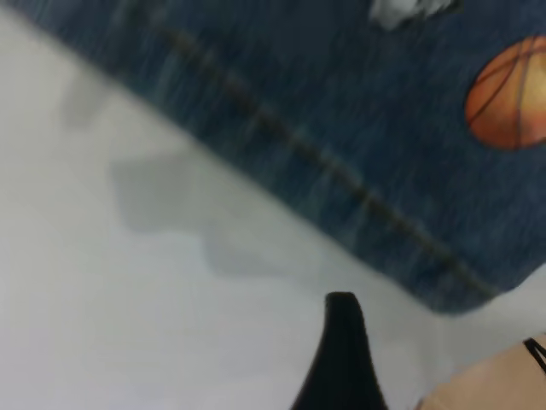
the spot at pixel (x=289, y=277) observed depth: 14 cm.
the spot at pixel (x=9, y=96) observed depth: 12 cm.
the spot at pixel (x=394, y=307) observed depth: 15 cm.
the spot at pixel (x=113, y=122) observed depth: 12 cm.
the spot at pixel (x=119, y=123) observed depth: 12 cm.
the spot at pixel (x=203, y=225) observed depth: 13 cm.
